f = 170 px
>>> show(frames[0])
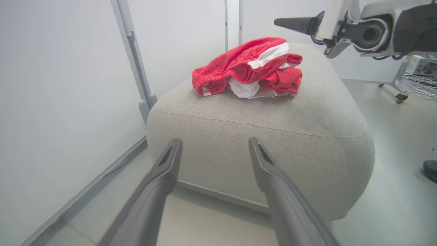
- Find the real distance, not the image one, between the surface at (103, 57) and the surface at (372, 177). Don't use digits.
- One hundred seven centimetres
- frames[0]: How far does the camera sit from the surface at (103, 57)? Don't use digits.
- Fifty-five centimetres
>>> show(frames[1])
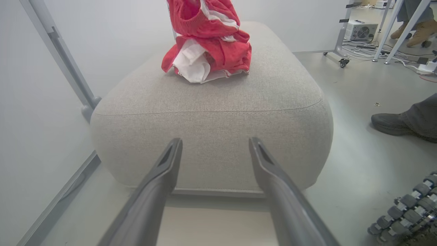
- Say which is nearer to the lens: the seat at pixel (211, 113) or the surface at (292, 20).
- The seat at pixel (211, 113)
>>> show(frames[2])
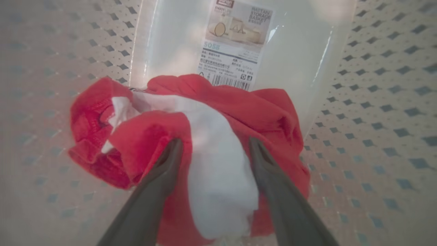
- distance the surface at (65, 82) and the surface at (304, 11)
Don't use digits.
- Twenty-two centimetres
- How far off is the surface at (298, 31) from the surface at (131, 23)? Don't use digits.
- Seventeen centimetres
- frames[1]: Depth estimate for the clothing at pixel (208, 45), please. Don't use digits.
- Thirty centimetres
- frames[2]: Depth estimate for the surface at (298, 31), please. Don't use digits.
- Seventeen centimetres
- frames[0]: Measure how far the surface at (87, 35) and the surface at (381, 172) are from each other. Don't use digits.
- One hundred fifteen centimetres
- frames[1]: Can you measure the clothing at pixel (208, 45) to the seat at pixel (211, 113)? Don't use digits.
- Thirteen centimetres
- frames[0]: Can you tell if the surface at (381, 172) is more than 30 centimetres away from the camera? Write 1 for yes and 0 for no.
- 1
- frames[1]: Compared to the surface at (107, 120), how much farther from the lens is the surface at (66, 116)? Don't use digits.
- Twenty centimetres
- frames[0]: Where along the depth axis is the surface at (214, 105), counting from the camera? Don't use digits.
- Forty centimetres
